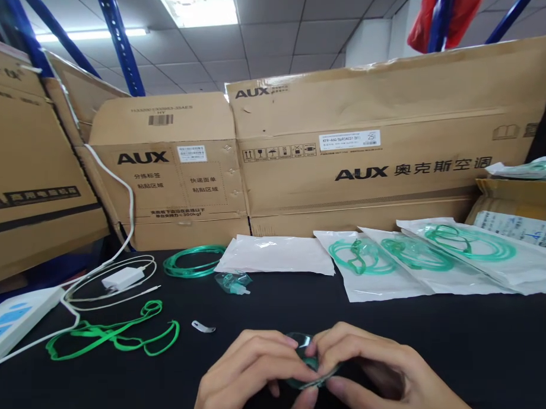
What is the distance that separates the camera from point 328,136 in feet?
1.462

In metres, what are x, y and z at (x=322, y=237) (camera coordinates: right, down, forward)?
(0.134, 0.117, 0.504)

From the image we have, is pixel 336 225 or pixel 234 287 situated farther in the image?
pixel 336 225

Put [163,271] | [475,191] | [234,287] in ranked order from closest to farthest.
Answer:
[234,287], [163,271], [475,191]

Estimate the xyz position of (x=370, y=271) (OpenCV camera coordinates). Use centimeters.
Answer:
(19.6, 17.7, 37.3)

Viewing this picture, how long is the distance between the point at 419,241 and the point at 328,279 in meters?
0.279

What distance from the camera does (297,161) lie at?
0.460 metres

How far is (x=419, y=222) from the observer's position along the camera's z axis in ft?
1.702

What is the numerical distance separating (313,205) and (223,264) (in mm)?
292

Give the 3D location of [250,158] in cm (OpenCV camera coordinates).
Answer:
(-5.5, -15.4, 47.1)

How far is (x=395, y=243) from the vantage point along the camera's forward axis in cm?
45.9

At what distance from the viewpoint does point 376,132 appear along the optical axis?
1.452ft

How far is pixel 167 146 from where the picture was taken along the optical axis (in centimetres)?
45.1

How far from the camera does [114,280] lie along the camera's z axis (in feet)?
1.246

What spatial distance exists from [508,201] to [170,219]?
2.688 ft

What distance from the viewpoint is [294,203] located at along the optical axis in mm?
498

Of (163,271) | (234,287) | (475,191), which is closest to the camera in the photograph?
(234,287)

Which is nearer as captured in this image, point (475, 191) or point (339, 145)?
point (339, 145)

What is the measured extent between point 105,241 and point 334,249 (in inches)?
24.43

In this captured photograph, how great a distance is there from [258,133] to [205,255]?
1.445 ft

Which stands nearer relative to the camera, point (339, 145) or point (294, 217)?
point (339, 145)

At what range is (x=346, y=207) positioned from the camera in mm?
503

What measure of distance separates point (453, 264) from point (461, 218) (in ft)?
0.801
